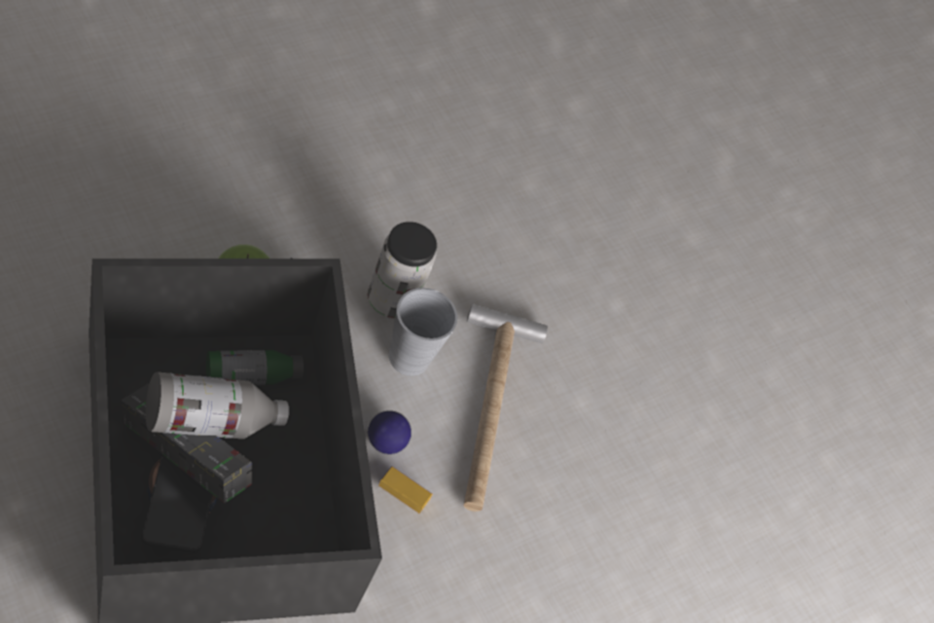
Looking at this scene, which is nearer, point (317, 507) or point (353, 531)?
point (353, 531)

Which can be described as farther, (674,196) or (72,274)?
(674,196)

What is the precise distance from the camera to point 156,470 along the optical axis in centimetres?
169.4

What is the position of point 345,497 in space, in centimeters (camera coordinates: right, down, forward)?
(-14.5, 22.4, 169.0)

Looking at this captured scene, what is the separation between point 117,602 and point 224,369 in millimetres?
348

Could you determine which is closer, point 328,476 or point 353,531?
point 353,531

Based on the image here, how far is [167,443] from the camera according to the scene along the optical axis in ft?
5.482

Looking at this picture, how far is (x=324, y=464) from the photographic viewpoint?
5.878 ft

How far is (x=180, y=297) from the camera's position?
5.767 ft

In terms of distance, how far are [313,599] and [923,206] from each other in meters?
1.252

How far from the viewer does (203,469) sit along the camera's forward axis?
1.640 meters

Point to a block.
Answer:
(405,490)

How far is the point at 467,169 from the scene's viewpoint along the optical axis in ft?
6.934

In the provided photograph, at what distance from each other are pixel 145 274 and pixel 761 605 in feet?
2.935

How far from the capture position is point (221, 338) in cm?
185.3

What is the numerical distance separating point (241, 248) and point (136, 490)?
348mm

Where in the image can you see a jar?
(402, 266)

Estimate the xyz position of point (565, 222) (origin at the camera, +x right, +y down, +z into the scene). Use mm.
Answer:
(148, -133, 2106)

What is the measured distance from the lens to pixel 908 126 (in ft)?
7.890
